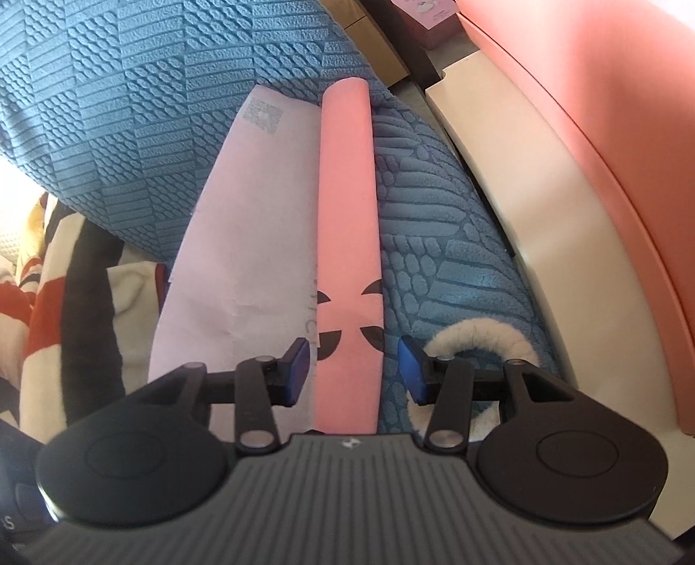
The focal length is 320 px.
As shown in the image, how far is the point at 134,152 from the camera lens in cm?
23.8

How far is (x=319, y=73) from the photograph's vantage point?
0.695 feet

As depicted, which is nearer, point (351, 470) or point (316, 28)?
point (351, 470)

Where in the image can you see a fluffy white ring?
(478, 343)

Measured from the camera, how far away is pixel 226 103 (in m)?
0.22

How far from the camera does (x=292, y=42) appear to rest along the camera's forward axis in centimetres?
18.9

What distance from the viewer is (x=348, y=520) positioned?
0.125ft

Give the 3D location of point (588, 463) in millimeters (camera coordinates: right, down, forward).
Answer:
(45, 35, 41)

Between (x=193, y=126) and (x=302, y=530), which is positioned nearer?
(x=302, y=530)

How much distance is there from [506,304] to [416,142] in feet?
0.42

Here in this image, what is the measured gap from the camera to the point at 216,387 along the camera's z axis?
0.09 meters

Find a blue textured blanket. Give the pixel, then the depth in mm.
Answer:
(130, 109), 203 mm

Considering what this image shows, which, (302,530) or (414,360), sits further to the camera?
(414,360)

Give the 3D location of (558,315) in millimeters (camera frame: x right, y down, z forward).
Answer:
(120, 22, 157)

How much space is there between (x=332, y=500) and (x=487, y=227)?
16.1 centimetres

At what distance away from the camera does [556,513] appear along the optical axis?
1.28 inches

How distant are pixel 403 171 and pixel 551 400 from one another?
16.8 cm

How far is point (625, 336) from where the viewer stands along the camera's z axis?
128 mm

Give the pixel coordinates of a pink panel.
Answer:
(587, 109)

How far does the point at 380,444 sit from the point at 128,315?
366 millimetres

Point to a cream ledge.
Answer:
(521,209)

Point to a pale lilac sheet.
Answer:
[243,244]

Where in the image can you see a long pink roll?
[348, 209]
